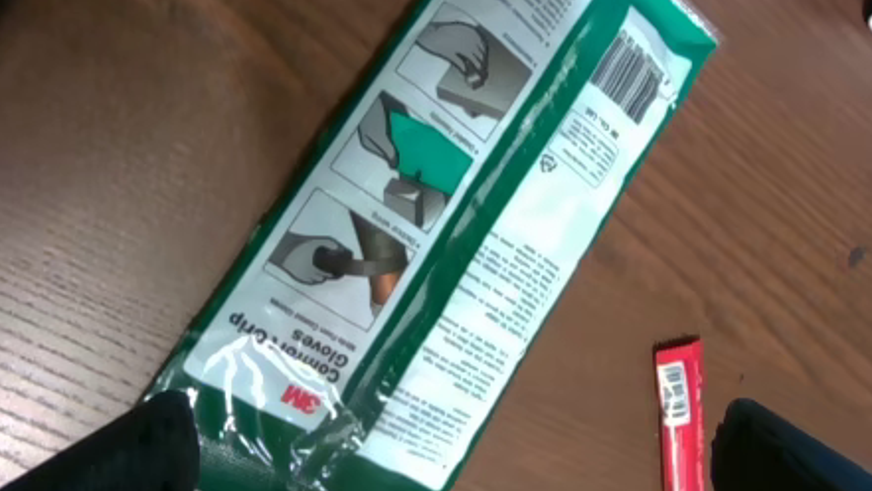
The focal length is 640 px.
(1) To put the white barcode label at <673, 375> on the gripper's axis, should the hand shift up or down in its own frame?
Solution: down
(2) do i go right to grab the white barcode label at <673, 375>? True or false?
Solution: true
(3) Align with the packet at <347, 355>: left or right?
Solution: left
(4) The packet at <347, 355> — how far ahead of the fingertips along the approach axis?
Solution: 140 millimeters
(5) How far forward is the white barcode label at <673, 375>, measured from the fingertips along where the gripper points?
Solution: 196 millimeters
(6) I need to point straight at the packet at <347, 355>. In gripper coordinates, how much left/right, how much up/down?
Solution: 46 millimeters left and 100 millimeters down
